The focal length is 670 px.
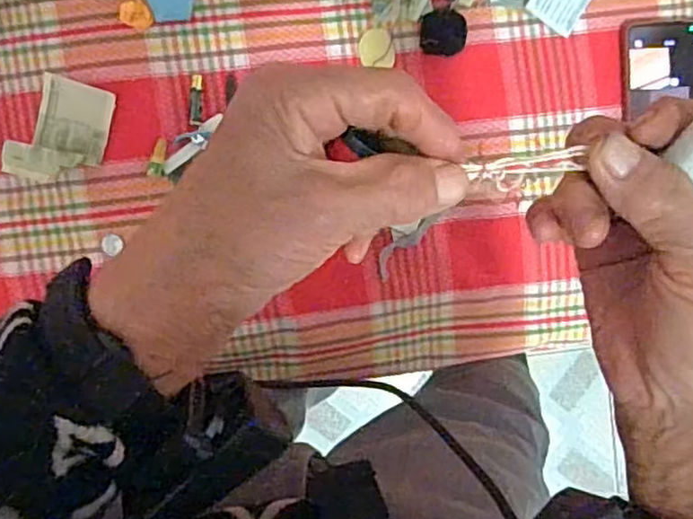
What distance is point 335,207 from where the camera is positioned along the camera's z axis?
0.23 m

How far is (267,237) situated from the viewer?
227 millimetres

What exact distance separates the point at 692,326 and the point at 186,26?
465mm

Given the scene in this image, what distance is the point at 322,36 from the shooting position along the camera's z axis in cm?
57.2

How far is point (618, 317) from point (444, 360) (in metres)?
0.38

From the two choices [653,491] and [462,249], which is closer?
[653,491]

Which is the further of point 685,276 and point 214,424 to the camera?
point 214,424

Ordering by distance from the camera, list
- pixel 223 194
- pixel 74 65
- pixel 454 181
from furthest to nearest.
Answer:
pixel 74 65 > pixel 454 181 > pixel 223 194

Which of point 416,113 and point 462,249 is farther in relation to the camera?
point 462,249

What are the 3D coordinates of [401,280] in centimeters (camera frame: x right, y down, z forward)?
(5.0, 1.8, 60.6)

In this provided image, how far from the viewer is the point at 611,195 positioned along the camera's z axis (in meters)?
0.25

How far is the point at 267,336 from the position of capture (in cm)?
60.6

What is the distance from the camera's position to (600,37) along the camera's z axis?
575mm

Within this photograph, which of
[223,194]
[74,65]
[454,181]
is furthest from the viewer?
[74,65]

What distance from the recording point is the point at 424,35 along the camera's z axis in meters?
0.56

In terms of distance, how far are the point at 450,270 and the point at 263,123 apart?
40.4cm

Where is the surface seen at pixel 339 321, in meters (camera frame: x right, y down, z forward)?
(-0.005, 0.054, 0.611)

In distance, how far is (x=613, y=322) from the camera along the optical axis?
280 mm

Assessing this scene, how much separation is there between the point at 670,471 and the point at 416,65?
40.2 cm

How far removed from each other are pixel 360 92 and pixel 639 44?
442mm

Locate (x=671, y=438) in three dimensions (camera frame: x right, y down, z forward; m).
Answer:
(0.127, 0.069, 0.264)

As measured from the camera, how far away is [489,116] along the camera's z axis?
57.3 cm

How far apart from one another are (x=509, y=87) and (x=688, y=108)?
334mm
